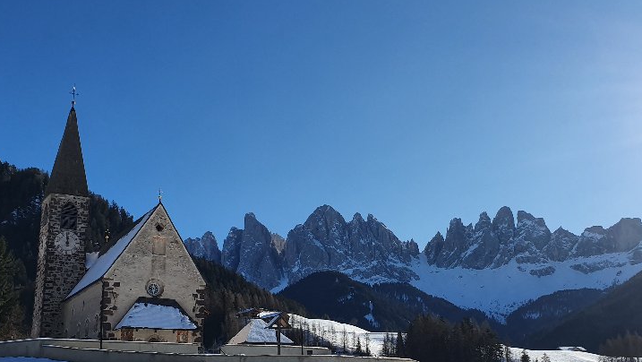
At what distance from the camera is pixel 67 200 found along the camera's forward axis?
182ft

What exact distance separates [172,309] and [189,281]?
9.35 ft

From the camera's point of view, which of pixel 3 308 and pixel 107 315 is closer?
pixel 107 315

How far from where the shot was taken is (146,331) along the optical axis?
43.4 m

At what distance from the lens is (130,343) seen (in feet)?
124

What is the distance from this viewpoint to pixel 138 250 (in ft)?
152

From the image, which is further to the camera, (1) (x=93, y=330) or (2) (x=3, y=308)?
(2) (x=3, y=308)

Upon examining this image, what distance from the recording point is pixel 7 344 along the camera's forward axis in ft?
118

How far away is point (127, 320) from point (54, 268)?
14352 mm

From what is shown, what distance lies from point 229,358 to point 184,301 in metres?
18.9

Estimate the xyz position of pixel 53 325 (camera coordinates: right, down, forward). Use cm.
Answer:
(-2038, 1104, 5280)

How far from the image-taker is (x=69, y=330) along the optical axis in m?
51.1

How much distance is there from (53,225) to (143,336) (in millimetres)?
16404

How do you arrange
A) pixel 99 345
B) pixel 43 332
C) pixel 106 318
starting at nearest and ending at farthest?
pixel 99 345, pixel 106 318, pixel 43 332

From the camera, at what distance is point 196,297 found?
47.0m

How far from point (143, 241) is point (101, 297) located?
177 inches

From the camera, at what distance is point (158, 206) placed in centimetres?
4794

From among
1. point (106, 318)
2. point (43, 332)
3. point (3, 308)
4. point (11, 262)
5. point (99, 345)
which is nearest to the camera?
point (99, 345)

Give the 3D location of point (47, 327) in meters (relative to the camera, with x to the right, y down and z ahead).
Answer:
(-20.66, 11.10, 52.50)

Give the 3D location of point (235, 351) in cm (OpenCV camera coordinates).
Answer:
(-521, 1041, 4151)

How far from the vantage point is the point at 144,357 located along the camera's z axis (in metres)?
28.7

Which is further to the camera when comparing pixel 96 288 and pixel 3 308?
pixel 3 308

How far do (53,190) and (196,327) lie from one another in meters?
19.4
